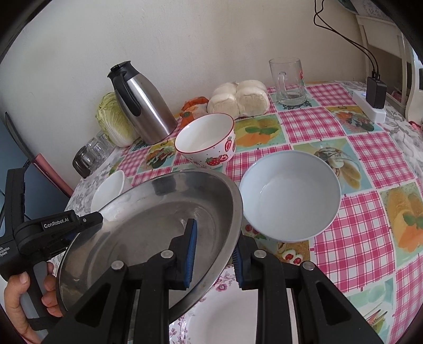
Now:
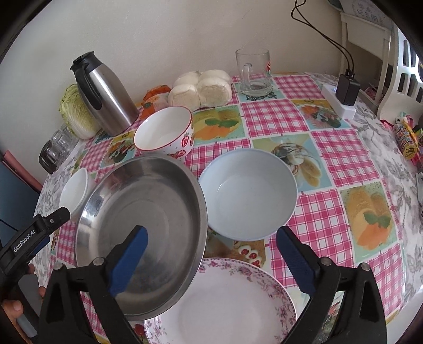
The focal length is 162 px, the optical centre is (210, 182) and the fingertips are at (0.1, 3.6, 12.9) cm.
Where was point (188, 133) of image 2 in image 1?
[231, 137]
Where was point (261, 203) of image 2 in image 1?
[307, 204]
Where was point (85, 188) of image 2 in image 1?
[121, 190]
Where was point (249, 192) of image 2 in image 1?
[294, 194]
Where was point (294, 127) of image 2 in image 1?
[331, 133]
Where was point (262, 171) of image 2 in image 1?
[306, 172]
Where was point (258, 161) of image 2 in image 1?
[301, 163]
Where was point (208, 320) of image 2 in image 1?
[242, 332]
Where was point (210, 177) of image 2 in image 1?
[252, 179]
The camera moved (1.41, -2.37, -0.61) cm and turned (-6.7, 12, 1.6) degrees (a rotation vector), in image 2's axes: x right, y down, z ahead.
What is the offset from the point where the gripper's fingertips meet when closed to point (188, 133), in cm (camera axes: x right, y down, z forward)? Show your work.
In image 1: (231, 137)
Lens distortion: small
Corrected for the turn = (231, 137) rotated by (6.7, -12, -1.6) degrees = (195, 116)
Parallax in y = 116 - 133 = -17 px
Pixels from centre = 116 - 182 = -66 px
Depth = (focal length × move down - pixels from centre × move ahead) / parallax = (162 × (-2.37) - (-66) × (-0.61)) / (-17) = (-383.94 - 40.26) / (-17) = -424.2 / (-17) = 25.0 cm
Right of the camera ≈ -3.5 cm
Down from the camera ≈ -7.8 cm
Offset = (right, down, depth) - fingertips = (-3.5, -7.8, 25.0) - (0.1, 3.6, 12.9) = (-3.6, -11.4, 12.1) cm
Between the fingers? no
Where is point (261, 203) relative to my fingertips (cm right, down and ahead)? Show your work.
In image 1: (307, 204)
Lens distortion: too large to triangulate
Depth by eye ≈ 19.2 cm
Right of the camera ≈ 6.3 cm
Down from the camera ≈ 2.6 cm
Offset = (right, down, depth) - fingertips = (6.3, 2.6, 19.2) - (0.1, 3.6, 12.9) = (6.2, -1.0, 6.3) cm
Between the fingers? no
